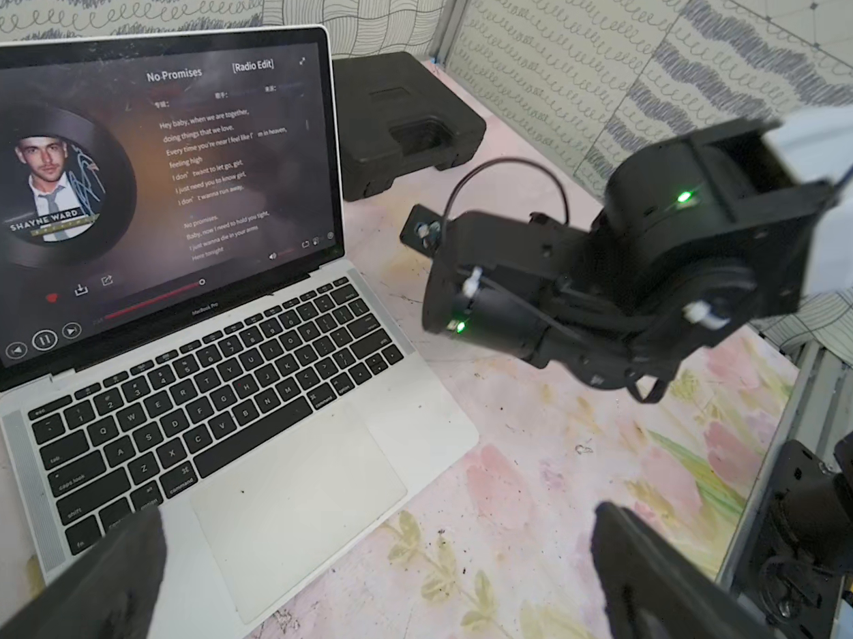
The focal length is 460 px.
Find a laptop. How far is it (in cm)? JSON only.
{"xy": [111, 180], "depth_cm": 32.4}
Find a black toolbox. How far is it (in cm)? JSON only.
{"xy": [407, 127], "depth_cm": 57.4}
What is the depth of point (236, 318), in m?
0.406
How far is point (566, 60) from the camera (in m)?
0.744
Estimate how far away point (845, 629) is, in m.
0.389
